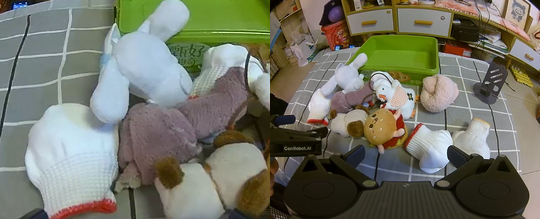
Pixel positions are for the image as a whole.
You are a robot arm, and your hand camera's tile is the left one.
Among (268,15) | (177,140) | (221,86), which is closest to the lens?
(177,140)

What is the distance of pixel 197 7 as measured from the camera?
0.429 m

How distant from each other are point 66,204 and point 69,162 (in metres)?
0.033

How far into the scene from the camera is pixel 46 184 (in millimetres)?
216

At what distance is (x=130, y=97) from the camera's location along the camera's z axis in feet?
0.919

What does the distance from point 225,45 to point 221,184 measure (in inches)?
5.64

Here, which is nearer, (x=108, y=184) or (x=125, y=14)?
(x=108, y=184)

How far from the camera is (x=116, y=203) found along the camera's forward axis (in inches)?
9.45

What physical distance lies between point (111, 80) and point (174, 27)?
90 millimetres

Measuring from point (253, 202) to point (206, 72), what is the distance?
13.9 centimetres

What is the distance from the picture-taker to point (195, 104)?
9.01 inches

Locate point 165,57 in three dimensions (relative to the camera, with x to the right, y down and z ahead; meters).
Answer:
(0.027, -0.047, 0.258)

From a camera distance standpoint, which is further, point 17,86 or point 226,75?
point 17,86

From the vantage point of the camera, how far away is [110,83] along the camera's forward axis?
228 millimetres

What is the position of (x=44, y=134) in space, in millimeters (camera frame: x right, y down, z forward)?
(-75, 20, 228)

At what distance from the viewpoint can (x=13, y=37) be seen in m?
0.417

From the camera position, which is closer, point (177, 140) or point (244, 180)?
point (244, 180)

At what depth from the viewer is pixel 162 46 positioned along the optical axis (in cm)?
26.4

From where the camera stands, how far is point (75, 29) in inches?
16.15

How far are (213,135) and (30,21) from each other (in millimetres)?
355

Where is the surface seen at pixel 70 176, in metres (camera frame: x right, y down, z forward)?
(-0.050, 0.051, 0.214)

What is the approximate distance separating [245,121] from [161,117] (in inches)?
4.76

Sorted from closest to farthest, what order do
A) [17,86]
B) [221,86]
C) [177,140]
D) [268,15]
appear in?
[177,140], [221,86], [17,86], [268,15]
